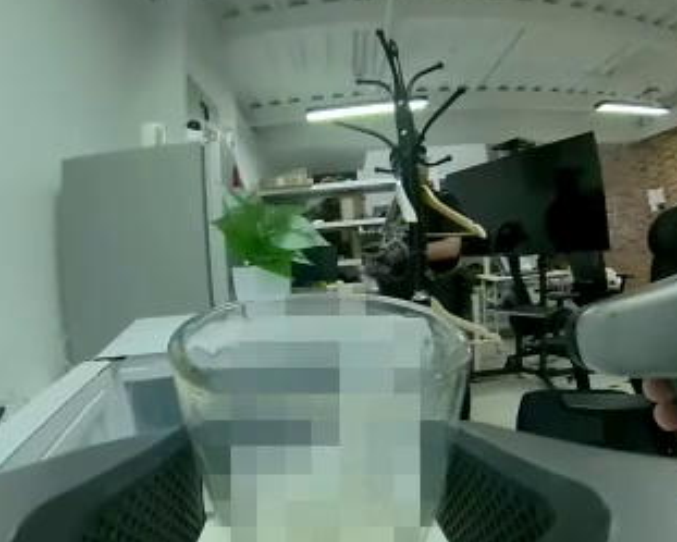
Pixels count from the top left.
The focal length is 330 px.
Point x=586, y=31 appears at a camera distance of 1.92 meters.
Point x=395, y=1 appears at a camera distance of 1.90 meters.
Point x=543, y=175 appears at a camera distance of 1.93 meters.
